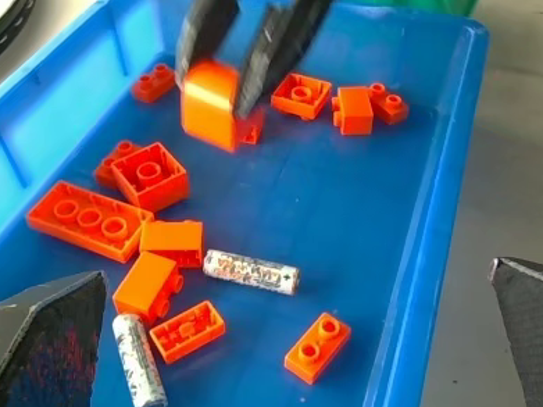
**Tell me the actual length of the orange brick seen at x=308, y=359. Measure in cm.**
Looks like 2.9 cm.

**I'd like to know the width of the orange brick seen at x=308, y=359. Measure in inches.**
0.6 in, roughly.

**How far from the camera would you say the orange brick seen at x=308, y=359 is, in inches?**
The depth is 9.0 in.

